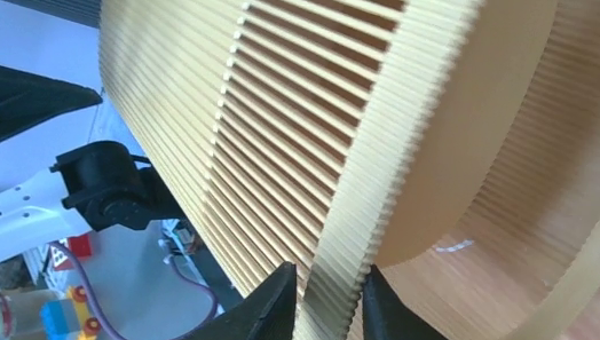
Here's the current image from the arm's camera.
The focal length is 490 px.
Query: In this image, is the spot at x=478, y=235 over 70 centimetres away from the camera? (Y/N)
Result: N
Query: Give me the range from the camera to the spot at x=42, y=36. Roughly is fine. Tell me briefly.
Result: Close to 75 centimetres.
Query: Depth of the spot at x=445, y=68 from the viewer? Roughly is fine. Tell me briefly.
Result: Approximately 10 centimetres.
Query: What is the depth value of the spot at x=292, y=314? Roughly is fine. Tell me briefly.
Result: About 13 centimetres.
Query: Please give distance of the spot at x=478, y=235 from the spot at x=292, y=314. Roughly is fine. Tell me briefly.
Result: Close to 26 centimetres.
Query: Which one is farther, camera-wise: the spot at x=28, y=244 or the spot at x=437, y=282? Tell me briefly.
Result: The spot at x=28, y=244 is the more distant one.
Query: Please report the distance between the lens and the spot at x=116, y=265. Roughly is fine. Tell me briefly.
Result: The spot at x=116, y=265 sits about 80 centimetres away.
